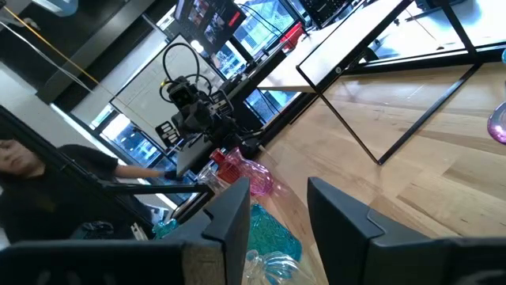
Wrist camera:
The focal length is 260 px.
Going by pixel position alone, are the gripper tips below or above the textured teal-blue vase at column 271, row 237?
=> Above
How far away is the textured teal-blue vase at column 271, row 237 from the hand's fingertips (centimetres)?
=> About 23.6 cm
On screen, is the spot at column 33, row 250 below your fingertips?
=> Yes
